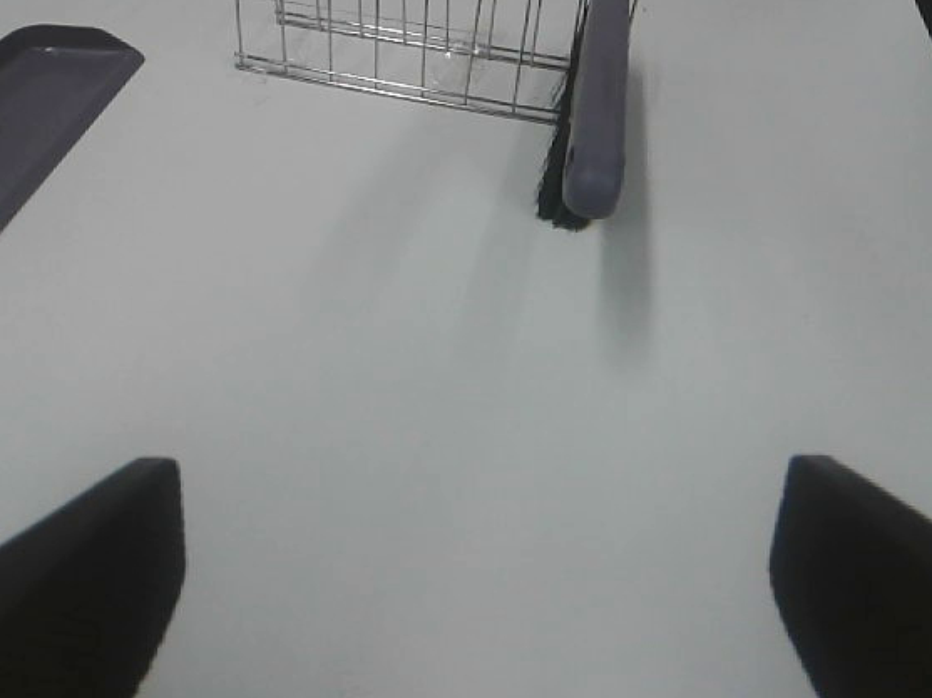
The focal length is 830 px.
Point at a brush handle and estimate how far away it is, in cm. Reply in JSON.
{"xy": [593, 171], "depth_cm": 37.7}
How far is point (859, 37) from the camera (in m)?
0.787
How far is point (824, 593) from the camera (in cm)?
10.8
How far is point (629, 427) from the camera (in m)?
0.449
